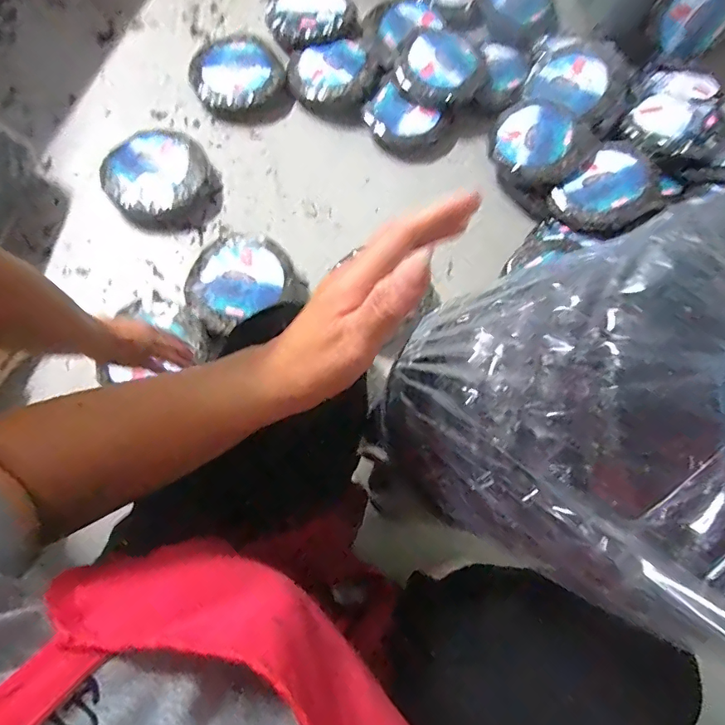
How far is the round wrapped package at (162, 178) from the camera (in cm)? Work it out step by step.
Opposite edges: (99, 178), (210, 178)
True size ≈ 22.8 cm
Size in pixels = 210 − 99 = 111 px
Focal length ≈ 470 px
Depth = focal length × true size / size in pixels = 470 × 22.8 / 111 = 96.5 cm
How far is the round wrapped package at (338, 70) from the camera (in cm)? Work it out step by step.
Opposite edges: (287, 74), (377, 74)
True size ≈ 20.2 cm
Size in pixels = 377 − 287 = 90 px
Depth = focal length × true size / size in pixels = 470 × 20.2 / 90 = 105.5 cm
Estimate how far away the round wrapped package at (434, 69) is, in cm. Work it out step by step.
Opposite edges: (394, 69), (486, 69)
True size ≈ 20.6 cm
Size in pixels = 486 − 394 = 92 px
Depth = focal length × true size / size in pixels = 470 × 20.6 / 92 = 105.2 cm
